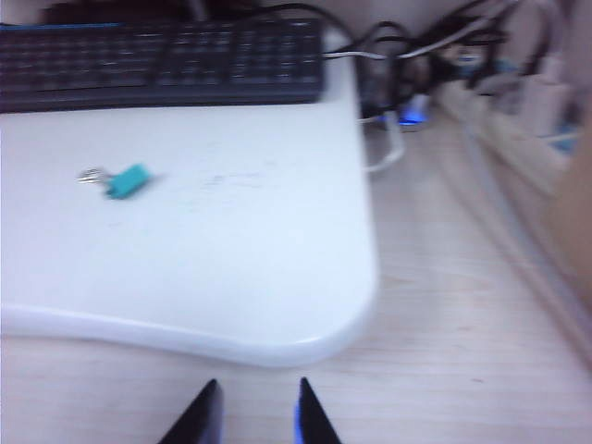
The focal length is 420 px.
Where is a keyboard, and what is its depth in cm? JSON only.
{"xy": [105, 65], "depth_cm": 37.5}
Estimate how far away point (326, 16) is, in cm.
51.0
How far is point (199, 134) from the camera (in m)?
0.326
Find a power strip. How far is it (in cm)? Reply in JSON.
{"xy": [529, 154], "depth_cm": 35.0}
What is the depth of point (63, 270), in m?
0.220
